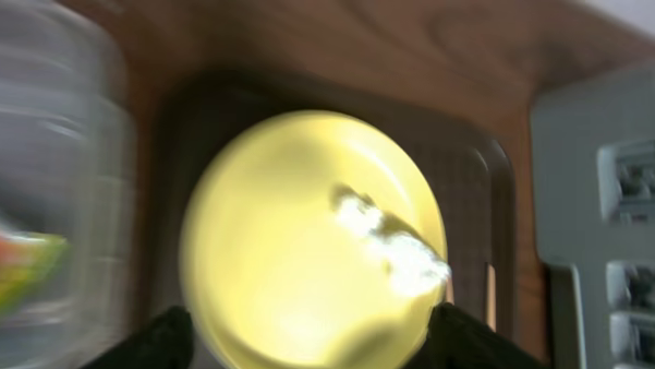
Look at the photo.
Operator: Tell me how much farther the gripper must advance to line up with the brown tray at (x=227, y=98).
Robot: 17.2 centimeters more.
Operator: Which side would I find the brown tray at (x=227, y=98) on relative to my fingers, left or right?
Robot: Easy: left.
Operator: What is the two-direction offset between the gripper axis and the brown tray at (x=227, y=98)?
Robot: Move the gripper 5.4 centimeters to the left and 2.7 centimeters up.
